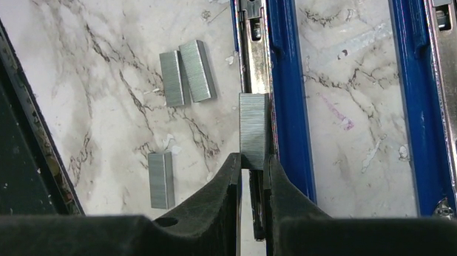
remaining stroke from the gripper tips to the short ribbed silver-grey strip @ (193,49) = 70 mm
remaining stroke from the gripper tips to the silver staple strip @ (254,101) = 20 mm
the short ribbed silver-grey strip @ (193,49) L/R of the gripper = Left
